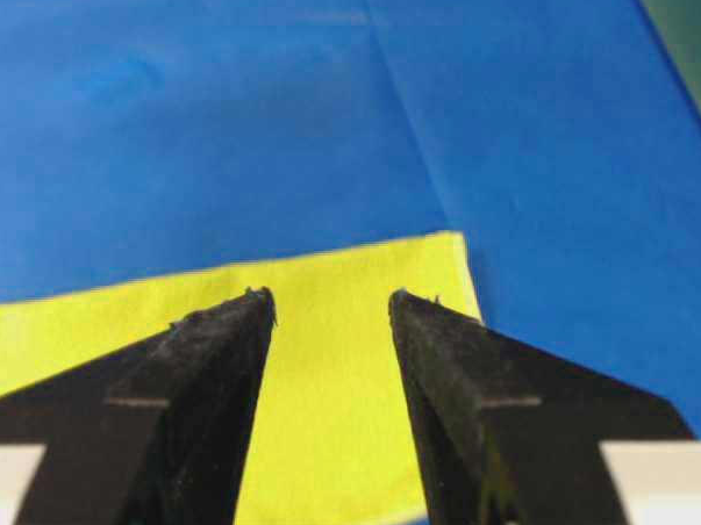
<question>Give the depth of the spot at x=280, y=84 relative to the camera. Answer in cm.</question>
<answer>43.7</answer>
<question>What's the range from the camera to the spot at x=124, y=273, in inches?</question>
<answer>15.0</answer>
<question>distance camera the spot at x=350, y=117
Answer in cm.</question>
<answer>43.2</answer>
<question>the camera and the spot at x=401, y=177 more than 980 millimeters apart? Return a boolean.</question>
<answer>false</answer>
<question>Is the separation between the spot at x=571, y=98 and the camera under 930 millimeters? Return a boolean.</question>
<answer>true</answer>
